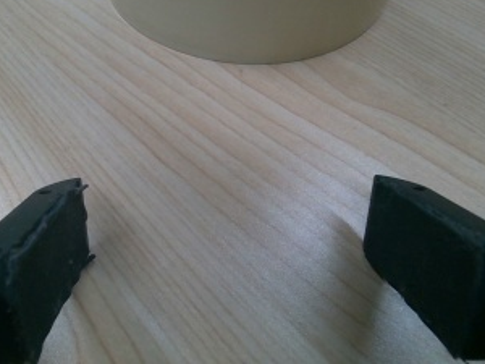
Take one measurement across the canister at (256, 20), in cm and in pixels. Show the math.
Physical size ≈ 10.2 cm
Endpoints: (125, 20), (375, 20)
Apparent size = 375 − 125 = 250 px
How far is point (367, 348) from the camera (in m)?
0.090
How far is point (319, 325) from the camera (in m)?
0.092
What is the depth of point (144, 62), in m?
0.138
